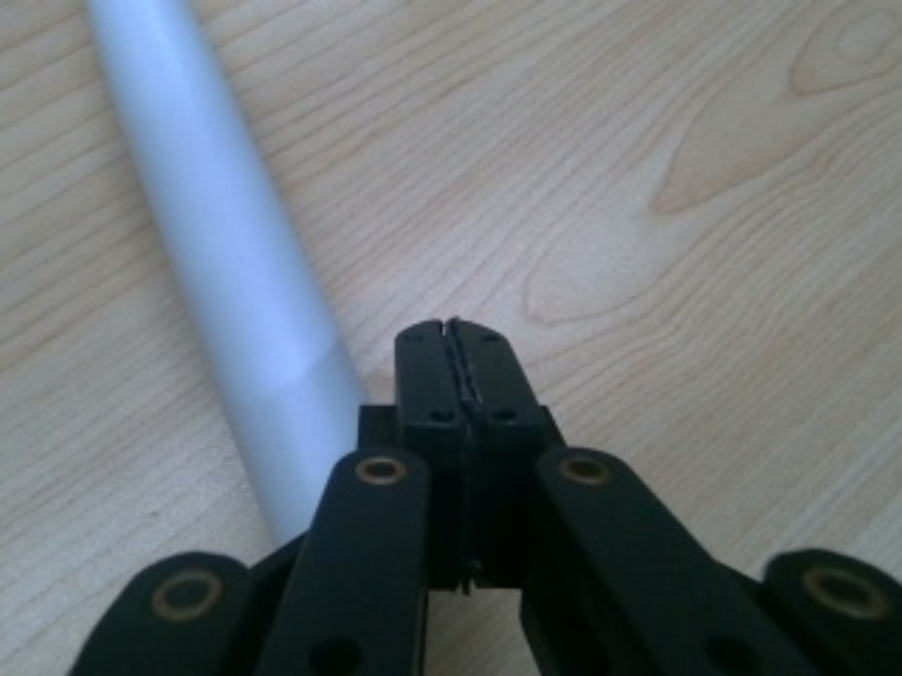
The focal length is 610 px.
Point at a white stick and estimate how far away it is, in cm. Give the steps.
Pixel: (286, 381)
Edges: (175, 275), (291, 231)
Apparent span = sqrt((291 - 175)^2 + (275 - 231)^2) = 124 px
True span: about 2.4 cm
Distance = focal length * true span / apparent span = 610 * 2.4 / 124 = 11.8 cm
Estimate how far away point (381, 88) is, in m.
0.153
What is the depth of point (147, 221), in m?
0.138
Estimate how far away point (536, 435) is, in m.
0.078
